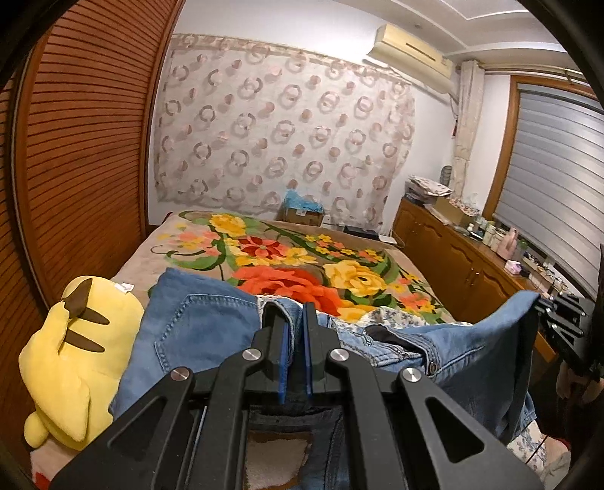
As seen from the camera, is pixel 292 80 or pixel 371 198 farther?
pixel 371 198

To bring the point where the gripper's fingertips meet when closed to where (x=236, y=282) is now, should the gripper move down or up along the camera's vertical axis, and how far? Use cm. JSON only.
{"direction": "down", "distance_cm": 6.8}

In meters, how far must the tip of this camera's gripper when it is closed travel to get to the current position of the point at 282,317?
0.029

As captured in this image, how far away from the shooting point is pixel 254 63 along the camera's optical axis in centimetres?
133.0

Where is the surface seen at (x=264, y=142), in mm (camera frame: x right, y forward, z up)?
(-246, 1669, 862)

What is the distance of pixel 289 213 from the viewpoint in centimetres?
177.0

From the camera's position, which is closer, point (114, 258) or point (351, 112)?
point (114, 258)

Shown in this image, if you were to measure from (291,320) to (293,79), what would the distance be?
1919 millimetres

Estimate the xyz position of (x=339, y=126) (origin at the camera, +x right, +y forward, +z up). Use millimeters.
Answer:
(347, 1682, 1028)

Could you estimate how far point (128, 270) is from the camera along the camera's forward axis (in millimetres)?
648

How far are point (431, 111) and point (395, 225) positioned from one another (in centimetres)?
123.6

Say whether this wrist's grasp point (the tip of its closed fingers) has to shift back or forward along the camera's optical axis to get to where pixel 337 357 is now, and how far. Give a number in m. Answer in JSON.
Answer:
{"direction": "back", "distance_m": 0.056}

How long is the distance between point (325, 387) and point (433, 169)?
8.099 ft

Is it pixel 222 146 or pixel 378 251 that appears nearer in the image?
pixel 378 251

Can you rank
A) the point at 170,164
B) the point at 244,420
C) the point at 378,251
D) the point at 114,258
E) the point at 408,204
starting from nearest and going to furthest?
the point at 244,420
the point at 114,258
the point at 378,251
the point at 170,164
the point at 408,204

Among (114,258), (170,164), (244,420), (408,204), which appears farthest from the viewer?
(408,204)

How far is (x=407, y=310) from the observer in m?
0.860

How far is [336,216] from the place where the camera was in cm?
204.5

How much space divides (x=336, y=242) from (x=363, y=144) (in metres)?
1.025

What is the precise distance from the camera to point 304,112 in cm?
159.8

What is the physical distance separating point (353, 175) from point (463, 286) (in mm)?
1259

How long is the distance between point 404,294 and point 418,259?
100.4 centimetres

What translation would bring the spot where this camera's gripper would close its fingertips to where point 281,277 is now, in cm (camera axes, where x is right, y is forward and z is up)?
(-5.6, 76.3, -5.9)

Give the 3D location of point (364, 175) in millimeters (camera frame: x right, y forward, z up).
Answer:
(590, 1894, 676)

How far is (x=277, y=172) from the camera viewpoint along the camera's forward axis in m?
1.803

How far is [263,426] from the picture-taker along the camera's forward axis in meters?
0.120

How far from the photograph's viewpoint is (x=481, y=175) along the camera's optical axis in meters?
1.488
